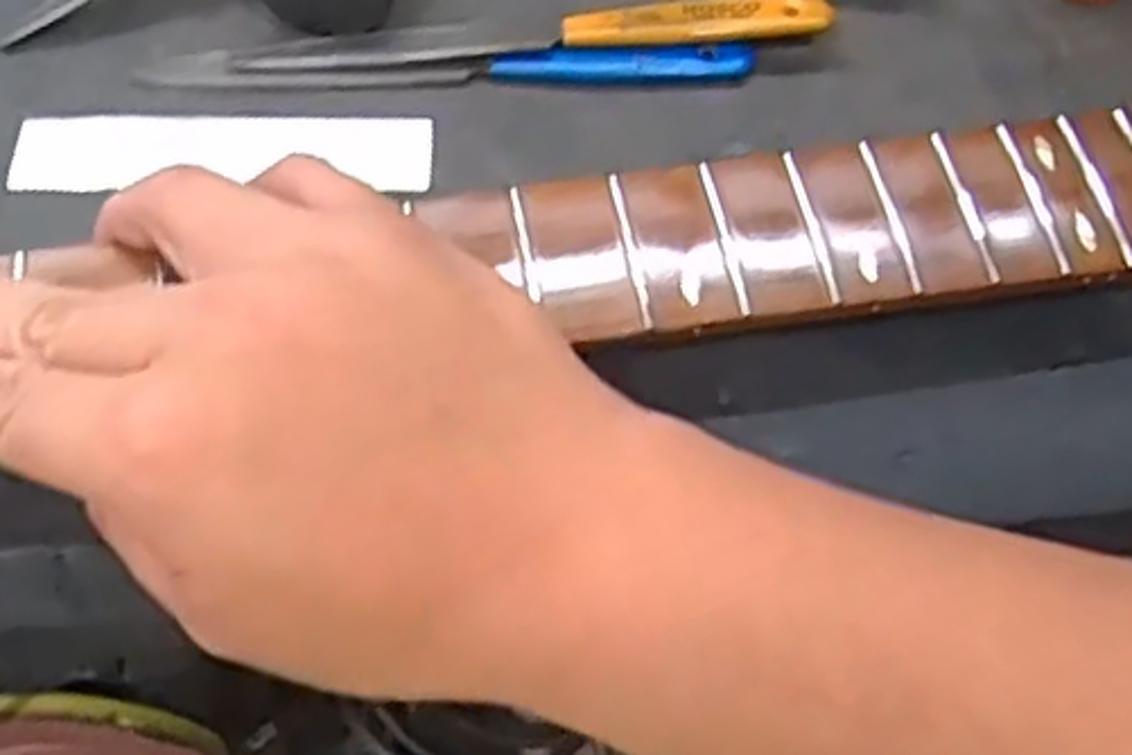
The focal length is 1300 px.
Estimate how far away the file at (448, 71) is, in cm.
40.1
